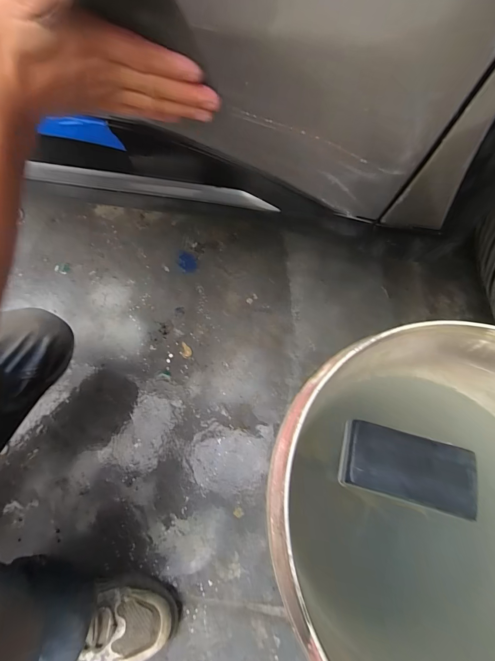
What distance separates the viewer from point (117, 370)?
25.73 inches

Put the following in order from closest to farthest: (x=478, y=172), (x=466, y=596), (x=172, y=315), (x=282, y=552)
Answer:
1. (x=282, y=552)
2. (x=478, y=172)
3. (x=466, y=596)
4. (x=172, y=315)

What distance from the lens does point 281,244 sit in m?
0.778

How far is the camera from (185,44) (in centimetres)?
23.7

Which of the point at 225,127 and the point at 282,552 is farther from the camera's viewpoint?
the point at 225,127

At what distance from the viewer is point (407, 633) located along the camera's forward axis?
30.2 centimetres

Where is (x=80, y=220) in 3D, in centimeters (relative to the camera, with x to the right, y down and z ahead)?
(-44.8, -29.4, 84.4)

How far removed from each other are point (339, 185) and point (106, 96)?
0.229m

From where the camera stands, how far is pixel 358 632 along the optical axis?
305mm

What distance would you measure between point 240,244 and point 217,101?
516mm

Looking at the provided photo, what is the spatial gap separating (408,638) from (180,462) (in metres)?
0.393

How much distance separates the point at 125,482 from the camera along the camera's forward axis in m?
0.562

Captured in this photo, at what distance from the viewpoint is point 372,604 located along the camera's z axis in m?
0.331

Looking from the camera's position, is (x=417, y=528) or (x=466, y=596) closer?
(x=466, y=596)

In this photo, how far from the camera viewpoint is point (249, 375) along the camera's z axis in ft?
2.115

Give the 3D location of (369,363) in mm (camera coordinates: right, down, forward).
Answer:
(129, 35, 334)

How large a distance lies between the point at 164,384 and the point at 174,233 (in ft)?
1.302

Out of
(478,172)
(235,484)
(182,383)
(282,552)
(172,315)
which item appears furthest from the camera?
(172,315)

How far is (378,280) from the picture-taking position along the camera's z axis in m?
0.737

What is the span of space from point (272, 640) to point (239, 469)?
0.238 meters

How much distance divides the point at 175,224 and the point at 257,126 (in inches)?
22.89

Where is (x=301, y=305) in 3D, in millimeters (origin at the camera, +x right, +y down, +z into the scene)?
(122, -58, 716)

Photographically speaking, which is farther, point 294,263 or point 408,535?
point 294,263
